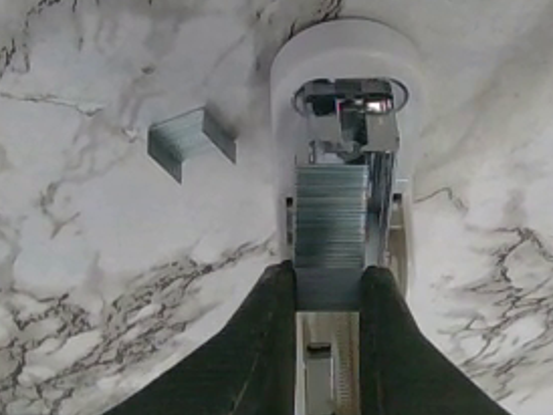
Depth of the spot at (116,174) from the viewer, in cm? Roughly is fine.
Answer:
16
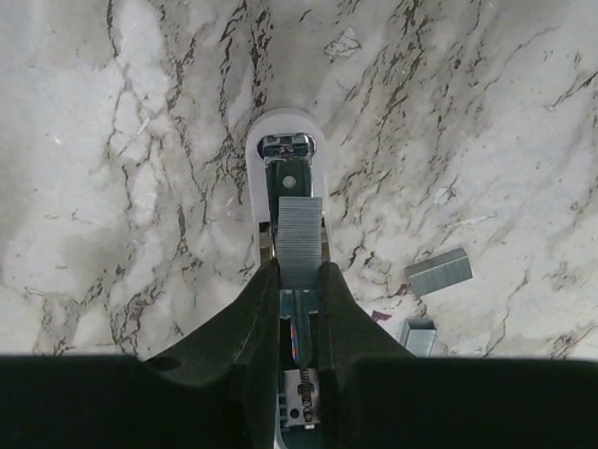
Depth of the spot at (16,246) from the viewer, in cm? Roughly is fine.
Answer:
18
